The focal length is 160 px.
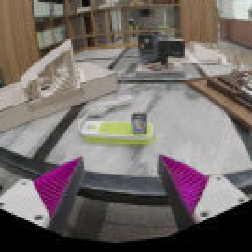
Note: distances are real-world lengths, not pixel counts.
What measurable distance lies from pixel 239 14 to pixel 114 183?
25.798 ft

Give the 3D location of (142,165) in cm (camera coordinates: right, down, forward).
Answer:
(4.0, 9.3, 37.6)

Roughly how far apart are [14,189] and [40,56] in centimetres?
247.5

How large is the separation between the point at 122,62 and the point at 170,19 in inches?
226.81

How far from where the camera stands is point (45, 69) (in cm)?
62.4

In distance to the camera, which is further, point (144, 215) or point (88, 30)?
point (88, 30)

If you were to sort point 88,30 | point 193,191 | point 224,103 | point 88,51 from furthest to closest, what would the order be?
1. point 88,30
2. point 88,51
3. point 224,103
4. point 193,191

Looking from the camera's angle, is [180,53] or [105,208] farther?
[180,53]

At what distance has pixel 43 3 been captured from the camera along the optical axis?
1750 millimetres

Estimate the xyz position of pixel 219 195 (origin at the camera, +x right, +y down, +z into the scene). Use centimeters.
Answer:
(5.9, 4.7, 8.3)

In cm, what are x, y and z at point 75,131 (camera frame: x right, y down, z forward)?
(-15.7, 2.1, 50.0)

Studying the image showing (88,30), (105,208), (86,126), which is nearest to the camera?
(86,126)

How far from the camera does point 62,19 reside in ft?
8.236

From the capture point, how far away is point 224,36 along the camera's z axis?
553.3 centimetres

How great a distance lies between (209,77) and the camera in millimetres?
760

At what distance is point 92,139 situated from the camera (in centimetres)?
45.1

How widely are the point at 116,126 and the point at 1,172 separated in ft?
3.277

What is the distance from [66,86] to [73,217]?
61.8 cm

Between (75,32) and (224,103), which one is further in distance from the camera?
(75,32)

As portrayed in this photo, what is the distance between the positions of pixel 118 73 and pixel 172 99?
0.430 metres

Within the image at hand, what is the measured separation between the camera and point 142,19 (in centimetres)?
561.2

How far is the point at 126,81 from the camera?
32.48 inches

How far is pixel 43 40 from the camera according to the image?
6.583 feet
